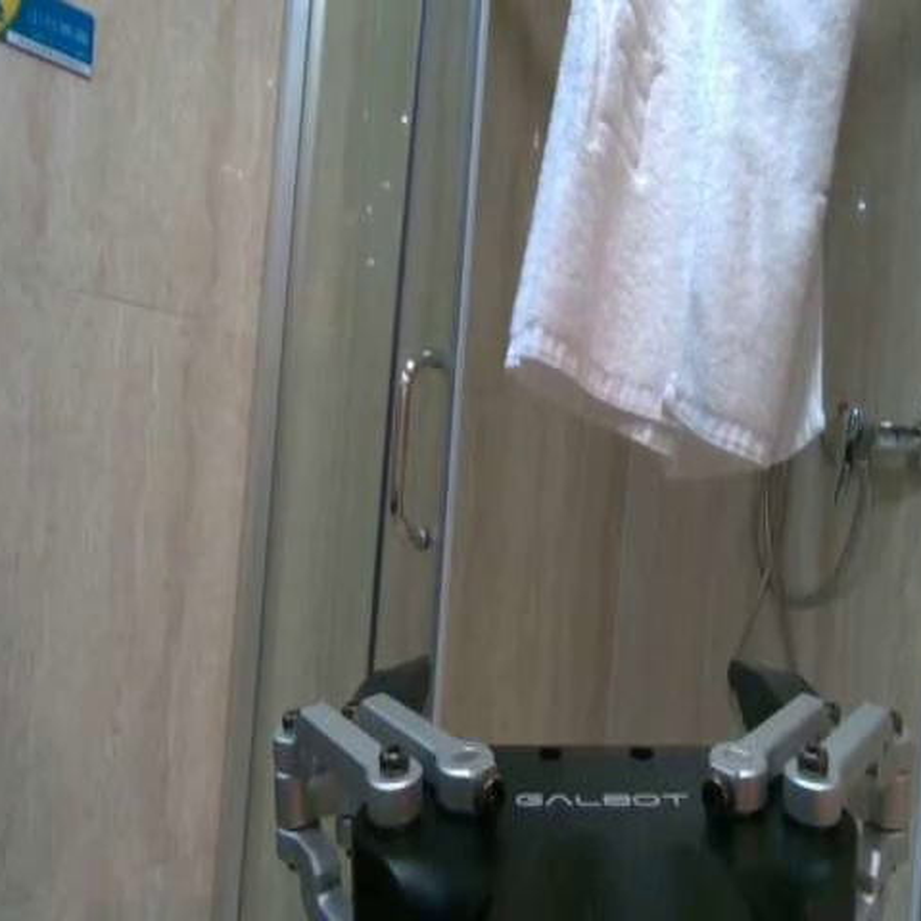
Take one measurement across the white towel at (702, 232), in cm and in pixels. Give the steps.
Physical size ≈ 21.0 cm
Endpoints: (534, 218), (819, 242)
Size in the image = √((819 − 534)² + (242 − 218)²) = 286 px
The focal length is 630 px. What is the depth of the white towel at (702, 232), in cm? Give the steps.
Distance from the camera = focal length × physical size / size in the image = 630 × 21.0 / 286 = 46.3 cm
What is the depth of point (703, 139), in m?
0.472
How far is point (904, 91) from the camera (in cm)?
101.5
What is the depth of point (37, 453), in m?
0.778
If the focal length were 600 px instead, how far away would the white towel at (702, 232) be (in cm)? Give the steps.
Distance from the camera = focal length × physical size / size in the image = 600 × 21.0 / 286 = 44.1 cm
